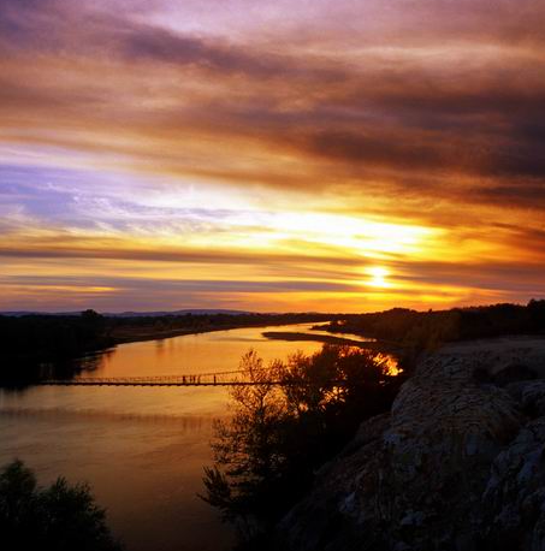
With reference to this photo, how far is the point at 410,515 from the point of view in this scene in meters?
9.82

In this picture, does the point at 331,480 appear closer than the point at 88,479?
Yes

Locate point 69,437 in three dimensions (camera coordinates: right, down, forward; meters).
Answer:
(-13.26, 10.56, 39.96)

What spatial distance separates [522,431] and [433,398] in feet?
10.5

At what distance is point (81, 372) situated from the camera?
77.6m

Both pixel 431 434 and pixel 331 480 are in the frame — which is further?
pixel 331 480

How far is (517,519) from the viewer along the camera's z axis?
8105mm

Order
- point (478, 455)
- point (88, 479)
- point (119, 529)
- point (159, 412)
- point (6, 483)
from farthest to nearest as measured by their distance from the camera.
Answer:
point (159, 412), point (88, 479), point (119, 529), point (6, 483), point (478, 455)

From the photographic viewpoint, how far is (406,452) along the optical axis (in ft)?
35.2

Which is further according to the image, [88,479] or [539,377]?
[88,479]

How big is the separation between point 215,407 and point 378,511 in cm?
4157

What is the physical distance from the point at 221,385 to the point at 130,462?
106 feet

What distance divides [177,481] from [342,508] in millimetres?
19078

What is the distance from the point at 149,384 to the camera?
211 feet

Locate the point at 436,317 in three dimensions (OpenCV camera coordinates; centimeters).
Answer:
(1618, 414, 6296)

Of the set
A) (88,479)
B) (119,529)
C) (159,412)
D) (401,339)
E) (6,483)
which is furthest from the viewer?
(401,339)

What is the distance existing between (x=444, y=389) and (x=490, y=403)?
244cm

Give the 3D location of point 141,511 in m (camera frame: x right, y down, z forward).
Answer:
(-5.32, 9.59, 24.89)

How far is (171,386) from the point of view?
6508 centimetres

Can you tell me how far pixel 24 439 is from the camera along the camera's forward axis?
38.6 meters

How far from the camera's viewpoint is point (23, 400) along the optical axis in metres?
54.9

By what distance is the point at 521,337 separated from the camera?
95.7 ft

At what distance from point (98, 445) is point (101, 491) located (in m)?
10.3
